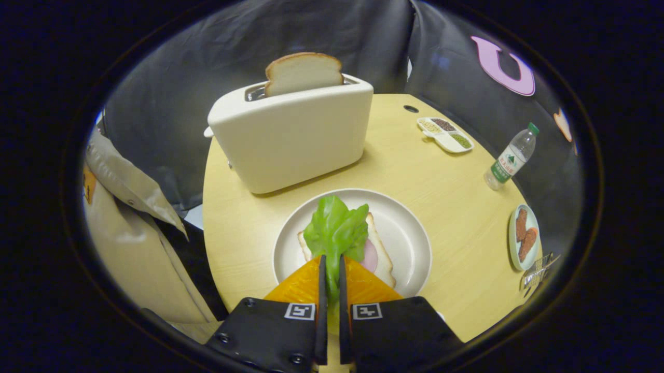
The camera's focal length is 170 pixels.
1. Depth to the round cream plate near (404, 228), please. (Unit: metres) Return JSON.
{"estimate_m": 0.226}
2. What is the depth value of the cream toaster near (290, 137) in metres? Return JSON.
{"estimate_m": 0.189}
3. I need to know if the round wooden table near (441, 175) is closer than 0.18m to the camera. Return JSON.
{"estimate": false}
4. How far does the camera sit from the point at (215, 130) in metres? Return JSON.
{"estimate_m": 0.134}
